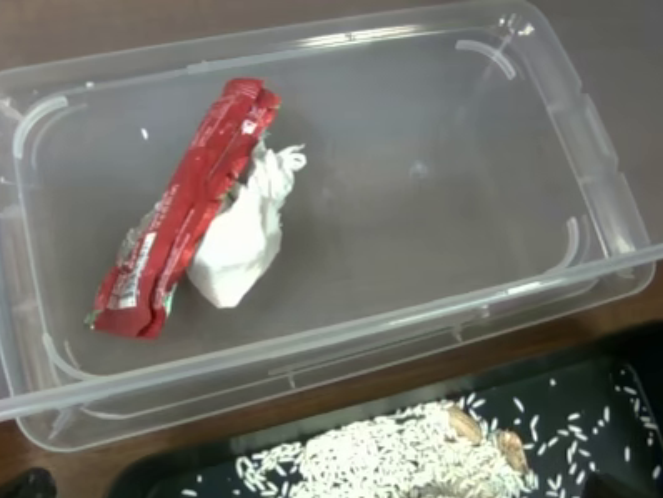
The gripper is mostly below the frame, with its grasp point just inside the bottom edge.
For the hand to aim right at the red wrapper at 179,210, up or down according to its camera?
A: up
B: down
A
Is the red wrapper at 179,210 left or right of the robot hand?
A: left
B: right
A
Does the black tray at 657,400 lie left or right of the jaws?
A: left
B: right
B
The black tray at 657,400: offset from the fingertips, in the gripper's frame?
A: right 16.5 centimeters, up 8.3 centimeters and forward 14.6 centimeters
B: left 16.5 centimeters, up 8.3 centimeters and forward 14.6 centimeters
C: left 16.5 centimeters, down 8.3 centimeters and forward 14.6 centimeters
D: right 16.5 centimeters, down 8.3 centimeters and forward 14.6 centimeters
D
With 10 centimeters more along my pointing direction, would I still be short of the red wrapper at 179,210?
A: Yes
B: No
A
